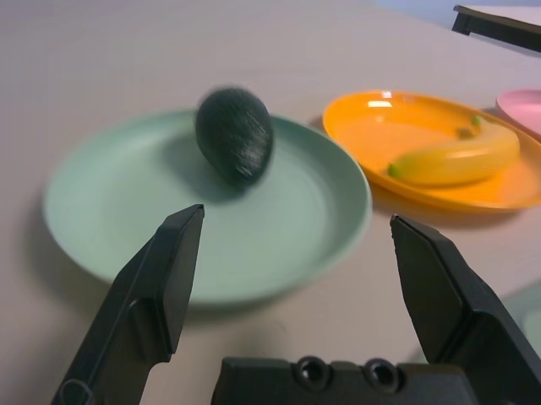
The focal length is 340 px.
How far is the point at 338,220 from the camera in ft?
0.69

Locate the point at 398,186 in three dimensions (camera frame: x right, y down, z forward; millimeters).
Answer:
(90, -13, 233)

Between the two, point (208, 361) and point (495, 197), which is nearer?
point (208, 361)

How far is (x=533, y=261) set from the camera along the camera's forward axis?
0.20 metres

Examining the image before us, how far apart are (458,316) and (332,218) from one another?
0.439 feet

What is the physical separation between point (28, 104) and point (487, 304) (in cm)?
35.6

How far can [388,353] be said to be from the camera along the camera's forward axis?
0.507 ft

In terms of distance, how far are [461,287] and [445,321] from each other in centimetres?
1.1

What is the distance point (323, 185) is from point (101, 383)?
19.5 centimetres

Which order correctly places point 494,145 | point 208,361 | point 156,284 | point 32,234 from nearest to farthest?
point 156,284, point 208,361, point 32,234, point 494,145

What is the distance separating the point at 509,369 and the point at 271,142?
0.18m

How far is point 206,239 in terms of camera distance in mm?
201

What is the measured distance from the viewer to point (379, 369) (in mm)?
60

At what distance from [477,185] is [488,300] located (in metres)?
0.21

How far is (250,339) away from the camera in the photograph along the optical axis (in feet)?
0.52

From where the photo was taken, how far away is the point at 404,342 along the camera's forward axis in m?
0.16

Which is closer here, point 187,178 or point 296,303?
point 296,303

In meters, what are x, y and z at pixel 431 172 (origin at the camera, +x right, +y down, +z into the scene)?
(0.117, -0.023, 0.241)

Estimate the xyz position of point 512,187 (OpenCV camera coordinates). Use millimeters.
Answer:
(185, -13, 252)

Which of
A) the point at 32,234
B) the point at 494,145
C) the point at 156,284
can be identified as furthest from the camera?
the point at 494,145

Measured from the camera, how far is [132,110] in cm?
29.3

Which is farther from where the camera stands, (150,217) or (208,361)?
(150,217)

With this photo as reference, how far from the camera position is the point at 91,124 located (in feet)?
0.89
